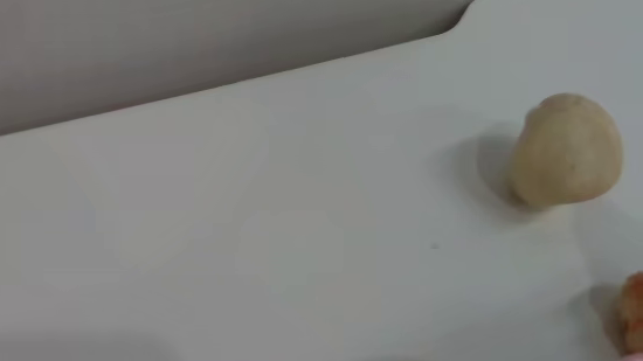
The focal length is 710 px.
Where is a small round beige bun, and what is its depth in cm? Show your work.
Position in the image: (566, 161)
Endpoints: (555, 96), (572, 202)
Apparent size = sqrt((572 - 555)**2 + (202 - 96)**2) = 107 px
Real size ~ 5.8 cm
Depth = focal length * real size / apparent size = 710 * 5.8 / 107 = 38.5 cm
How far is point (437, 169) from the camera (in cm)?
40.8
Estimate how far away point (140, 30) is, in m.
0.371
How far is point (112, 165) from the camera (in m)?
0.358
